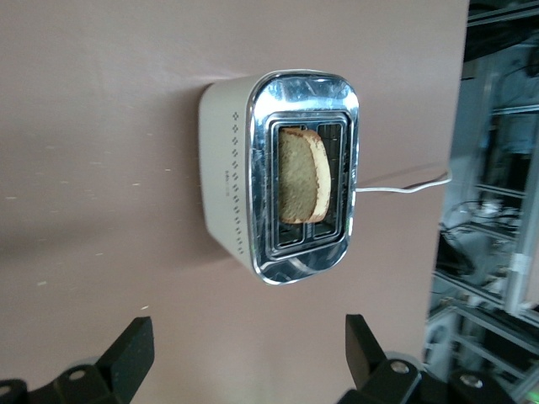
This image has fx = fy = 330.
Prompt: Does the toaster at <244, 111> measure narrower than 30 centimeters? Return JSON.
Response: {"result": true}

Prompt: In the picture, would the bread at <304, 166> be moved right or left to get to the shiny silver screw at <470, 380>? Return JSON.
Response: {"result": "right"}

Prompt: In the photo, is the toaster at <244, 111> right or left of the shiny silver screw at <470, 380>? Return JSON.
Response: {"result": "left"}

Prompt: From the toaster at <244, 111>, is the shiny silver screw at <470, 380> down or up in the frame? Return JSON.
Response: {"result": "down"}

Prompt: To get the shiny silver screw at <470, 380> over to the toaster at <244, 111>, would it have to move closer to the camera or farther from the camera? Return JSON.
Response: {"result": "farther"}

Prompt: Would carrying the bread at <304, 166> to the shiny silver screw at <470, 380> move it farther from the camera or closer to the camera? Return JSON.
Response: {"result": "closer"}

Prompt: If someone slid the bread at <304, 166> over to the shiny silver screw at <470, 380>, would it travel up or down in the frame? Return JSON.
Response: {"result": "down"}

